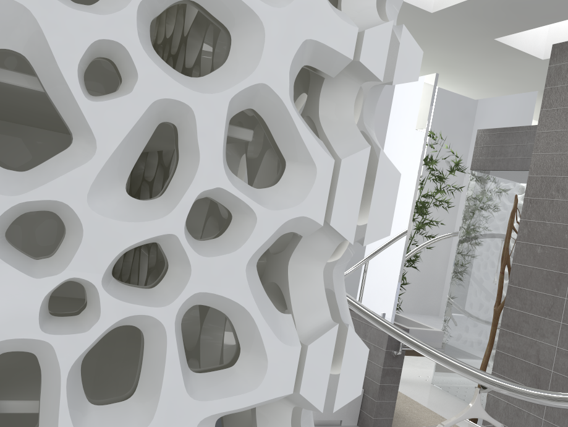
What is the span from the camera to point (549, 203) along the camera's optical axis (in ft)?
10.4

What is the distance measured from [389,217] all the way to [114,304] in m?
0.46

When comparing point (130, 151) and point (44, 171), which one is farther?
point (130, 151)

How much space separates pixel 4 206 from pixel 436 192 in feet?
27.4

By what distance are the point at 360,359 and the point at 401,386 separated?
5.21 meters

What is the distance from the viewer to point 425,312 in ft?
41.5

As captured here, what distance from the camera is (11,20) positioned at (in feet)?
2.19

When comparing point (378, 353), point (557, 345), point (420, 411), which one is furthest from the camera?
point (420, 411)

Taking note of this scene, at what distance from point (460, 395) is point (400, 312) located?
6.71m

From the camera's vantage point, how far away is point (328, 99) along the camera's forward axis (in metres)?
0.96

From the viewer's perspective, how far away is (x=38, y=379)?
921 millimetres

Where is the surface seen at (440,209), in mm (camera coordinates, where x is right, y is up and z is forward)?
(3598, 91, 12614)

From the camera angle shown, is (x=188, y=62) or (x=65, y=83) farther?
(x=188, y=62)

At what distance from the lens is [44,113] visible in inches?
43.4

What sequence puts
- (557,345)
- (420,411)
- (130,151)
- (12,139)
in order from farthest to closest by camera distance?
(420,411), (557,345), (12,139), (130,151)

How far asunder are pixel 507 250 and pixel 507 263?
128 millimetres

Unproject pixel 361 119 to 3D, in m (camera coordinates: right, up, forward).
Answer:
(0.15, 0.18, 1.05)

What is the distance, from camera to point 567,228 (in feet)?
9.97

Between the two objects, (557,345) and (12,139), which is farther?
(557,345)

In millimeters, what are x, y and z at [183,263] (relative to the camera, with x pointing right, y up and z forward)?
(-144, -72, 782)

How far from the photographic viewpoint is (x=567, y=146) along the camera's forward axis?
312 cm

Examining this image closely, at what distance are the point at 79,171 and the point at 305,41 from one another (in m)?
0.38

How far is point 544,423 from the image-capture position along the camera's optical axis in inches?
117
